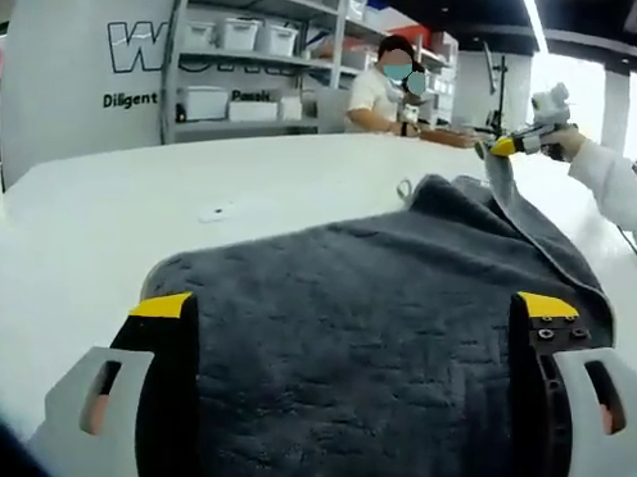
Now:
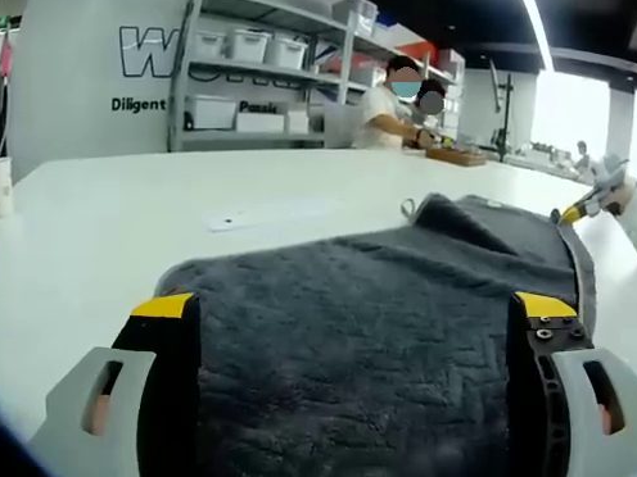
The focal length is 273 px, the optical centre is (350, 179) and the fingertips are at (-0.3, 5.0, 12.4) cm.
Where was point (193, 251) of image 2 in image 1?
[183, 243]
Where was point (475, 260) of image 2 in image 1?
[477, 245]
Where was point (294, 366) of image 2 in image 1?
[285, 365]
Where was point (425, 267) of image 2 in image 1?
[424, 252]
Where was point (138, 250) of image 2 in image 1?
[128, 246]
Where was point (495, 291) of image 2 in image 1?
[498, 278]
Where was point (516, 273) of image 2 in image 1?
[520, 258]
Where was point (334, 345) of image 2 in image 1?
[328, 341]
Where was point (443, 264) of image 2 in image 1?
[443, 249]
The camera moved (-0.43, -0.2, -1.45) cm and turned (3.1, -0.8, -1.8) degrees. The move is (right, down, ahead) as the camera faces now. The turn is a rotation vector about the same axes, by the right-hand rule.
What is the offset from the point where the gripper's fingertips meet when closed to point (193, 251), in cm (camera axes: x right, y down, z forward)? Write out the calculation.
Match in image 1: (183, 243)
Lens distortion: too large to triangulate
Depth by eye ≈ 25.2 cm
Right of the camera ≈ -17.1 cm
Down from the camera ≈ 7.8 cm
From the fingertips = (right, down, depth) - fingertips = (-17.1, 7.8, 25.2) - (-0.3, 5.0, 12.4) = (-16.8, 2.8, 12.8) cm
Between the fingers? no
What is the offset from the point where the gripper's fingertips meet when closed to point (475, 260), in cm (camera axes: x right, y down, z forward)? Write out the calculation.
Match in image 1: (477, 245)
Lens distortion: too large to triangulate
Depth by eye ≈ 29.0 cm
Right of the camera ≈ 14.9 cm
Down from the camera ≈ 9.7 cm
From the fingertips = (right, down, depth) - fingertips = (14.9, 9.7, 29.0) - (-0.3, 5.0, 12.4) = (15.2, 4.7, 16.6) cm
Between the fingers? no
